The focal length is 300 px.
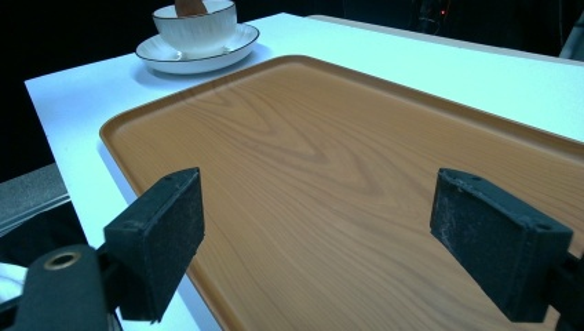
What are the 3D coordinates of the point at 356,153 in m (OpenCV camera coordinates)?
(0.052, -0.009, 0.242)

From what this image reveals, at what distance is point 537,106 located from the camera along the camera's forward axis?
0.930 ft

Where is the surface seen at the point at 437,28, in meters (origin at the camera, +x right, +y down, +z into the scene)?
(0.898, -0.842, 1.832)

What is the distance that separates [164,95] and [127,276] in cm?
33.9

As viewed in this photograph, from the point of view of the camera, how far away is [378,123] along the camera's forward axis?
27.6 cm

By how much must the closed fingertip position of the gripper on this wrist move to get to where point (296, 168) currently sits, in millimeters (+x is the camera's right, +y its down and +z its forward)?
(-5, -4, 120)

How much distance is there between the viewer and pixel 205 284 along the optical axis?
6.34 inches

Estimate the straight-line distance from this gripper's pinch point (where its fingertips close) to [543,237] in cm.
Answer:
6.7

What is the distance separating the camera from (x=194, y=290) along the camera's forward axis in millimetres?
160

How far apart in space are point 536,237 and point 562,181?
19.1 centimetres

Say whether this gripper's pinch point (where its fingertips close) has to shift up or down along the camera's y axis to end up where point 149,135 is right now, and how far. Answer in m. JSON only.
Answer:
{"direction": "up", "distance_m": 0.035}

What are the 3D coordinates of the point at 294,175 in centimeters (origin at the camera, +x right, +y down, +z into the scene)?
(0.2, 0.8, 22.6)

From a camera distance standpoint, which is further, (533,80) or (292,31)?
(292,31)

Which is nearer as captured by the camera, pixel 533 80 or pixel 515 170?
pixel 515 170

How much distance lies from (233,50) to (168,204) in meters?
0.363

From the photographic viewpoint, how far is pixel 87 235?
195mm

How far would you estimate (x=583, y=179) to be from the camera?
0.203m

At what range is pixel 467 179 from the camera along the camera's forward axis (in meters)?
0.088

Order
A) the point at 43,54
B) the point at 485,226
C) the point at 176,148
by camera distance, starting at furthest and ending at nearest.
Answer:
the point at 43,54 > the point at 176,148 > the point at 485,226

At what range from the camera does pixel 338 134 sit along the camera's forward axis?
0.267 metres

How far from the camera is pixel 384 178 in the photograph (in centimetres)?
21.7

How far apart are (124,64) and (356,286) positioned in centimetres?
48.0

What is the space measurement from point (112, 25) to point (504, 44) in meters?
1.687

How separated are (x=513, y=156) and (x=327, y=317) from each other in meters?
0.192

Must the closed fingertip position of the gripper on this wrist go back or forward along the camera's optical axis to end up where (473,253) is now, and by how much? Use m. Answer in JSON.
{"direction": "back", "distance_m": 0.028}

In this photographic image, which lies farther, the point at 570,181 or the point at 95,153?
the point at 95,153

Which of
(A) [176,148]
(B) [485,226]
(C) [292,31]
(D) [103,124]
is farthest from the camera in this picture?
(C) [292,31]
